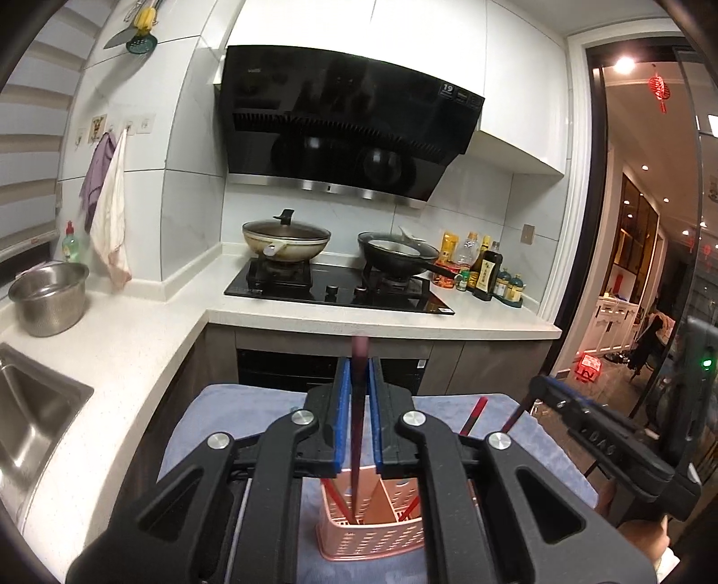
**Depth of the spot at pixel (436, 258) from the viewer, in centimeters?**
about 98.4 cm

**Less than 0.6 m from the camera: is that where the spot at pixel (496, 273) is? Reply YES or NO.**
NO

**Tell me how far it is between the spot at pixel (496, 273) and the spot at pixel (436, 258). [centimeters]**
about 36.2 cm

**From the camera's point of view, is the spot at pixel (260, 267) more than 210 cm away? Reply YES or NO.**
NO

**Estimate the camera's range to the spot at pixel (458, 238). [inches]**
about 51.9 in

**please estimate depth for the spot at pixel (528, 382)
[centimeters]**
about 103.9 cm

